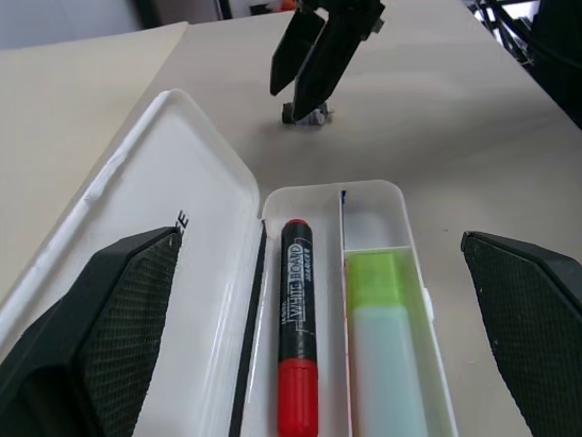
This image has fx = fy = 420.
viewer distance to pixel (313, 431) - 16.3 cm
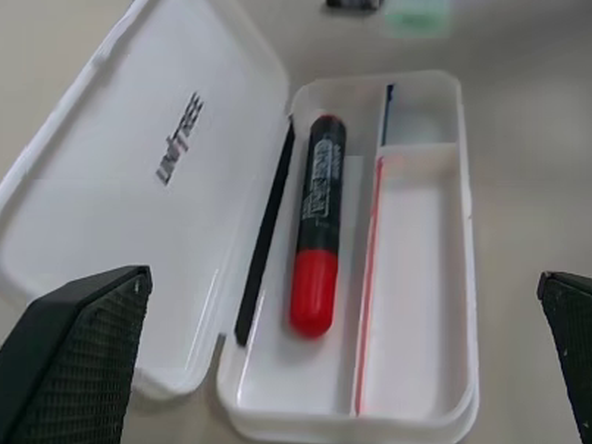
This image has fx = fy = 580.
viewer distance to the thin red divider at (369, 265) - 22.9 cm
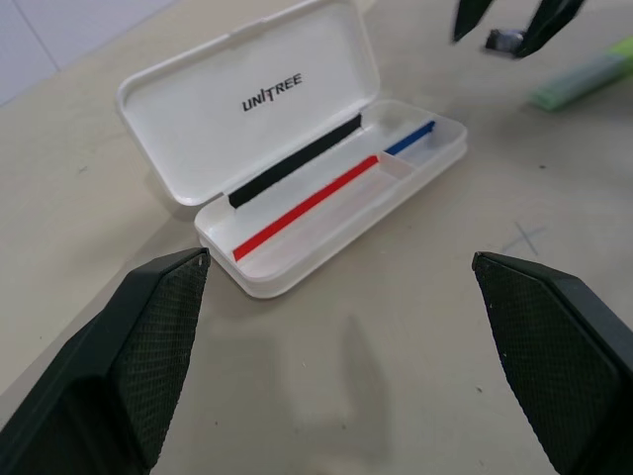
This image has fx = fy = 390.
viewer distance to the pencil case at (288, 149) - 29.3 cm
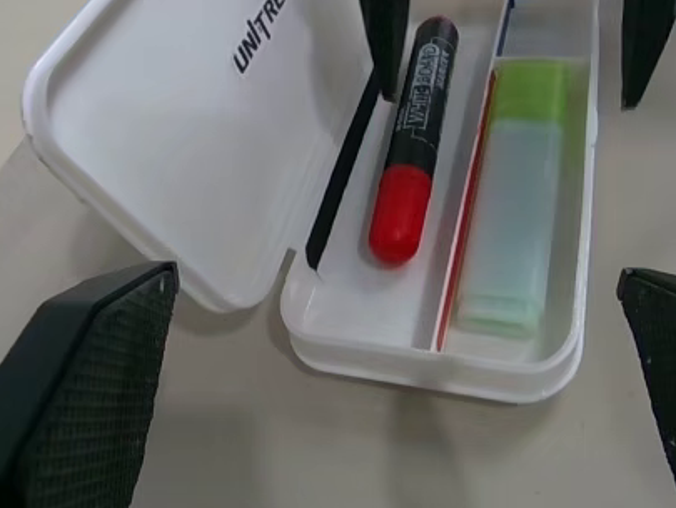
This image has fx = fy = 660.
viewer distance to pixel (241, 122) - 18.5 cm
